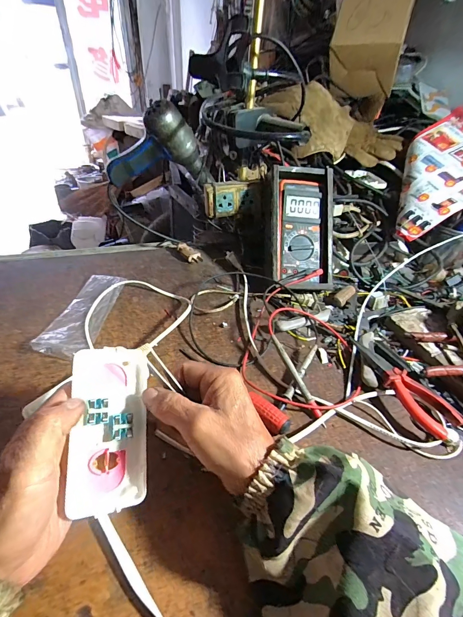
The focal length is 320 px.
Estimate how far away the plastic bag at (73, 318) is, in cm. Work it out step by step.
Edges: (122, 278), (49, 356)
Actual size ≈ 15.7 cm
Apparent size = √((122 - 49)² + (356 - 278)²) = 107 px
Distance = focal length · actual size / apparent size = 320 · 15.7 / 107 = 47.0 cm
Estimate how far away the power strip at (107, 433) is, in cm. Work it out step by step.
Edges: (108, 347), (105, 514)
Actual size ≈ 14.2 cm
Apparent size = √((108 - 105)² + (514 - 347)²) = 167 px
Distance = focal length · actual size / apparent size = 320 · 14.2 / 167 = 27.2 cm
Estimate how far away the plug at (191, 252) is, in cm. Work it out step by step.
Edges: (179, 242), (198, 262)
Actual size ≈ 5.4 cm
Apparent size = √((198 - 179)² + (262 - 242)²) = 28 px
Distance = focal length · actual size / apparent size = 320 · 5.4 / 28 = 61.7 cm
